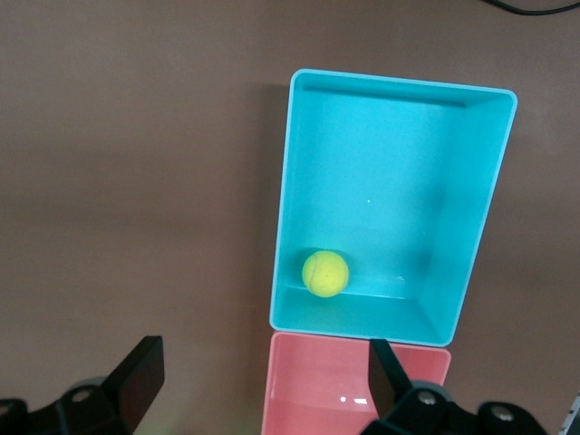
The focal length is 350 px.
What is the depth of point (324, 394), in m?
0.61
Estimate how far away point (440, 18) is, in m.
0.43
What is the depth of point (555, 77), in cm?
44.7
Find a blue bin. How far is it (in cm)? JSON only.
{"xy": [393, 159], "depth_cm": 48.5}
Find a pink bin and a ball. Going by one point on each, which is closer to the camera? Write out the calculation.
Pink bin: pixel (317, 387), depth: about 60.7 cm
Ball: pixel (324, 271), depth: about 48.1 cm
Compare the depths: 48.1 < 60.7
Closer: ball
